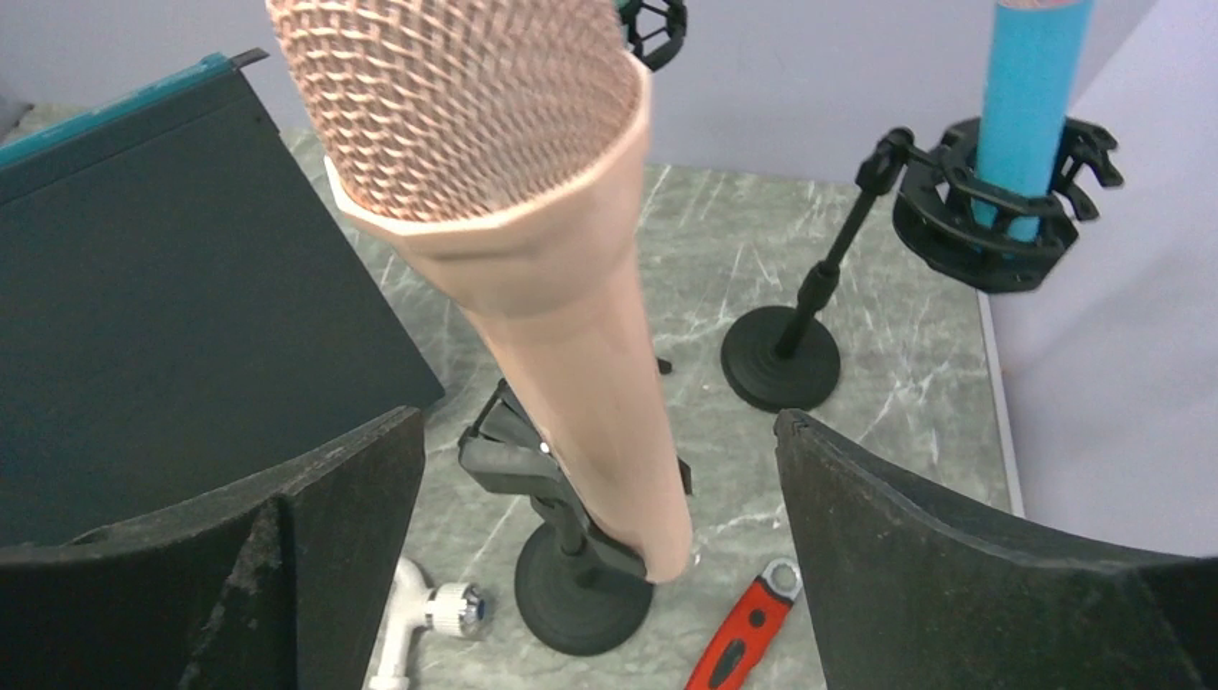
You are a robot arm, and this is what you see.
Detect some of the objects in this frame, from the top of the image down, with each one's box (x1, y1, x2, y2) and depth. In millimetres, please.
beige mesh microphone: [267, 0, 692, 582], 76 mm
blue cylinder: [974, 0, 1094, 242], 251 mm
black holder stand: [721, 119, 1123, 413], 294 mm
black holder stand: [458, 381, 654, 656], 480 mm
red utility knife: [685, 558, 801, 690], 475 mm
white plastic pipe: [368, 558, 487, 690], 453 mm

